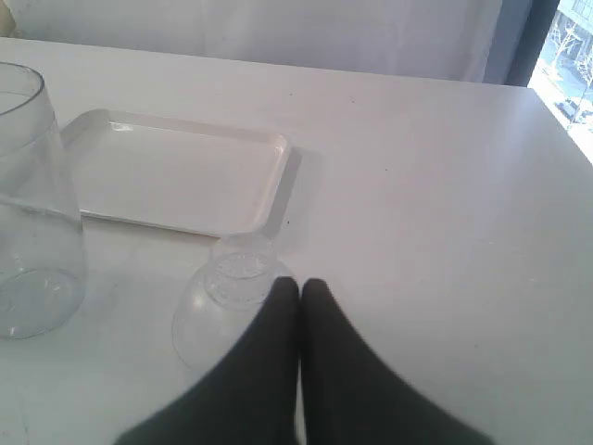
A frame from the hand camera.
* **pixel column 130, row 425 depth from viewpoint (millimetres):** 260
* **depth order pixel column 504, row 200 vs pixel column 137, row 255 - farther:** pixel column 504, row 200
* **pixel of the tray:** column 177, row 171
